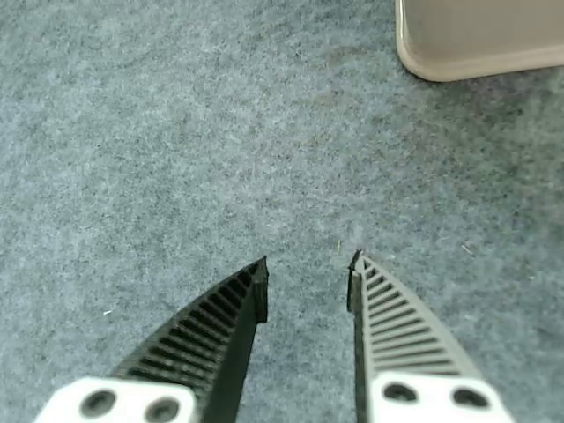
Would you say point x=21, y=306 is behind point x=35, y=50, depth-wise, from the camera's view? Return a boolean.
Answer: False
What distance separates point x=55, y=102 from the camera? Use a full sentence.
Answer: In this image, the depth of point x=55, y=102 is roughly 20.8 centimeters.
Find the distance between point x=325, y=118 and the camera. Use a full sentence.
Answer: Looking through the camera, point x=325, y=118 is about 15.7 centimeters away.
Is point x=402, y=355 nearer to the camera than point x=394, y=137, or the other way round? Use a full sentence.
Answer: Of point x=394, y=137 and point x=402, y=355, the shallower in depth is point x=402, y=355.
